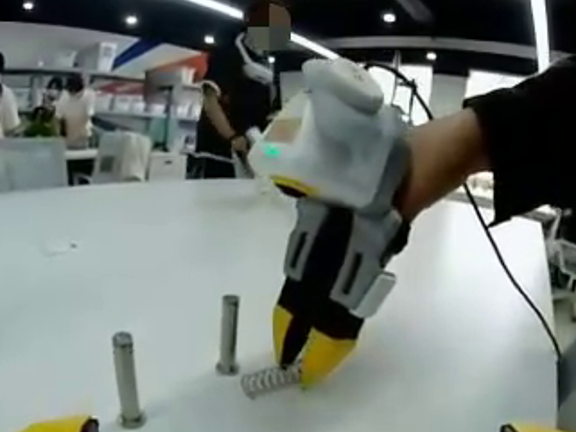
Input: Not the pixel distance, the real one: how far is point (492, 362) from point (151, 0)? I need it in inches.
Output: 209.4
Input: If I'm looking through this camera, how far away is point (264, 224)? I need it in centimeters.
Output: 75.7
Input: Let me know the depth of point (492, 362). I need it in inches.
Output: 11.3
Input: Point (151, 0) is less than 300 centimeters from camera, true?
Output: No
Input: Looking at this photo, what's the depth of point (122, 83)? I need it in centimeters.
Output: 436.6
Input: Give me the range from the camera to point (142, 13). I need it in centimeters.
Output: 431.7
